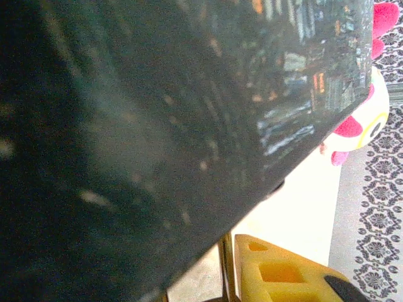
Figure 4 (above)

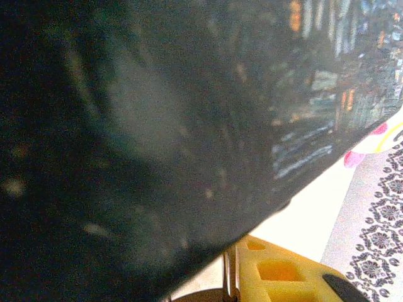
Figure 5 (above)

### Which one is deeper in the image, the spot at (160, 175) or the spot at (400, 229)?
The spot at (400, 229).

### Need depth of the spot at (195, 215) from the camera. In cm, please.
Approximately 6.3 cm.

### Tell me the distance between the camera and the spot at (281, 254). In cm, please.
Approximately 7.3 cm.

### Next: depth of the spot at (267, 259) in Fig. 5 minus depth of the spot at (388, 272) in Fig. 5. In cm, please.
Approximately -38.4 cm.

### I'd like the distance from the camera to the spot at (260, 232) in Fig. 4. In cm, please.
Approximately 23.5 cm.

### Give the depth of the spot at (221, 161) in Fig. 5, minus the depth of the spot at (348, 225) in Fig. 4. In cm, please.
-47.9 cm.

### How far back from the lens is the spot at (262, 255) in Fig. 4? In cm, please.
Approximately 7.1 cm.

